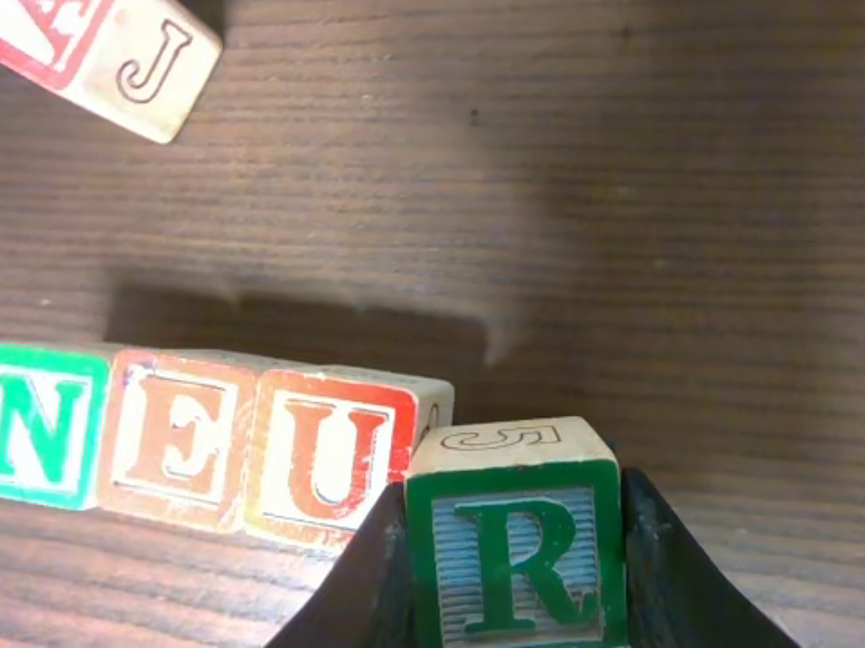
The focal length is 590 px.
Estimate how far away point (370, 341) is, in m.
0.134
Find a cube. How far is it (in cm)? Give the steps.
Position in the image: (513, 482)
Endpoints: (410, 541), (621, 530)
Apparent span = sqrt((621 - 410)^2 + (541 - 530)^2) = 211 px
Real span: about 2.9 cm
Depth = focal length * real span / apparent span = 590 * 2.9 / 211 = 8.1 cm
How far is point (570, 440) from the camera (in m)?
0.095
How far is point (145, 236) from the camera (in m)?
0.143
